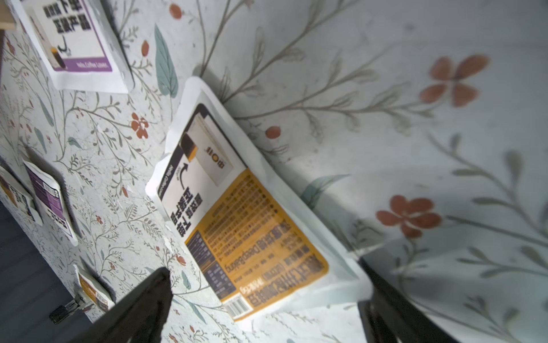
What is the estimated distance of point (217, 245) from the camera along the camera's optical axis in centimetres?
11.0

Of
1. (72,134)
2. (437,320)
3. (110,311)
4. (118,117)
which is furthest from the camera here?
(72,134)

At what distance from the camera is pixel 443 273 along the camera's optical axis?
0.08 metres

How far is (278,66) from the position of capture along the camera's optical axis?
8.3 cm

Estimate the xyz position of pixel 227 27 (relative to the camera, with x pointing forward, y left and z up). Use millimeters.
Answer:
(87, 17, 59)

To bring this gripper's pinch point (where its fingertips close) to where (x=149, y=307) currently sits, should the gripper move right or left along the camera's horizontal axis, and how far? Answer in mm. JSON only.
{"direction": "left", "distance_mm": 48}

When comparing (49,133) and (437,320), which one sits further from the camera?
(49,133)

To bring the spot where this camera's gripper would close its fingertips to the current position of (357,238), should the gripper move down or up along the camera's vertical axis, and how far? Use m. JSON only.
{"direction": "up", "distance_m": 0.019}

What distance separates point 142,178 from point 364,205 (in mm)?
169

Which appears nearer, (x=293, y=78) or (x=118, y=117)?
(x=293, y=78)

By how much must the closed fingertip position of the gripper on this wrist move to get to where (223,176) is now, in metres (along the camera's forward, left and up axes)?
(0.002, 0.022, 0.047)

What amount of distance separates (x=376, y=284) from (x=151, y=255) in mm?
222

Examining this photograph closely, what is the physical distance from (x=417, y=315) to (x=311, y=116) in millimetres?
76

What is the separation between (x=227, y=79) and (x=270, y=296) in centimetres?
10.8

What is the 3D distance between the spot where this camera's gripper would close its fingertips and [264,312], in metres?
0.03

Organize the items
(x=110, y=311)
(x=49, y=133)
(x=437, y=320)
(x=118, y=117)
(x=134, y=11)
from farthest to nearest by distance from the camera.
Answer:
(x=49, y=133) > (x=118, y=117) > (x=134, y=11) > (x=437, y=320) > (x=110, y=311)

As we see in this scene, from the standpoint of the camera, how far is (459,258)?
0.244ft

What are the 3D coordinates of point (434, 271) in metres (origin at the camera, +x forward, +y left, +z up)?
(0.080, -0.071, -0.040)

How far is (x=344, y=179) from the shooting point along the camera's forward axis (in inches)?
3.32

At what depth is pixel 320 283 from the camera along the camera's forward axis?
0.289ft

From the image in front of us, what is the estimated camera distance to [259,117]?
0.310 ft

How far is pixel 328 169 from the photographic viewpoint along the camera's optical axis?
0.09 m

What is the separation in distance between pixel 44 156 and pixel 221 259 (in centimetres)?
31.5

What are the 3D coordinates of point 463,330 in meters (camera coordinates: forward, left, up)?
(0.083, -0.086, -0.066)

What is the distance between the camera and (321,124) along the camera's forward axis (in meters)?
0.08

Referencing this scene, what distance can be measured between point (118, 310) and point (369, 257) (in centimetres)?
10.4

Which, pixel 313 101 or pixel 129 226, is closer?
pixel 313 101
